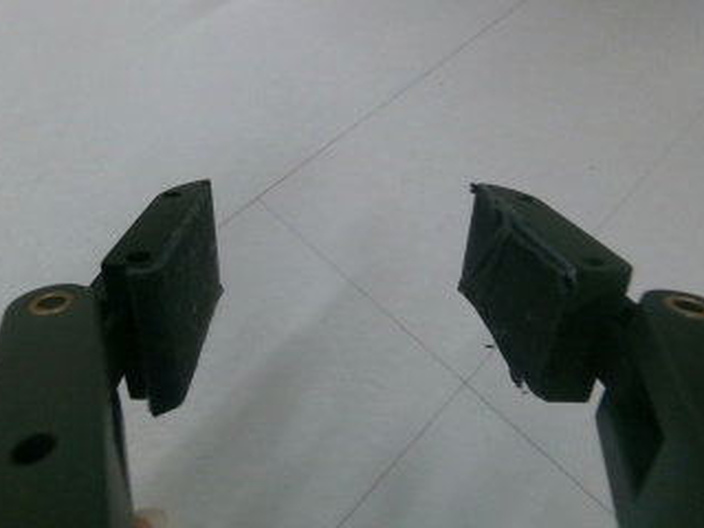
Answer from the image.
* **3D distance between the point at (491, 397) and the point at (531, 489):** 2.5 cm
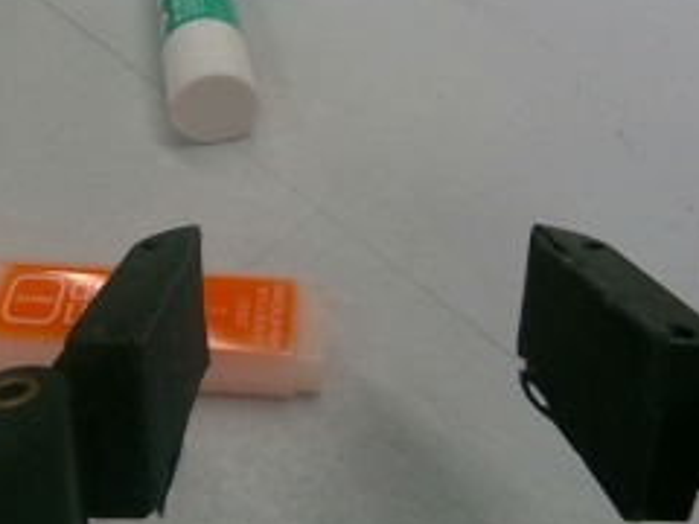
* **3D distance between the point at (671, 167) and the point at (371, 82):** 9.4 cm
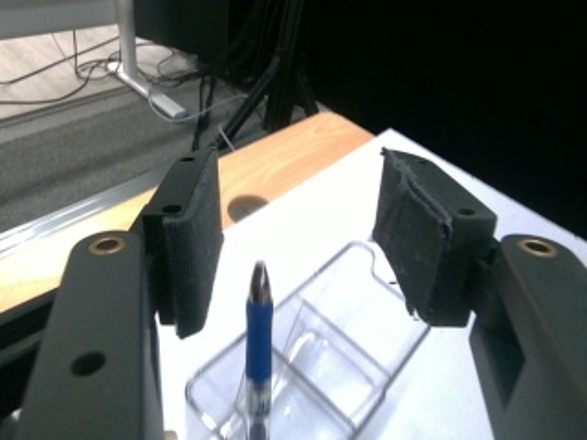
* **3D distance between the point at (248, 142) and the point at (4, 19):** 87.7 cm
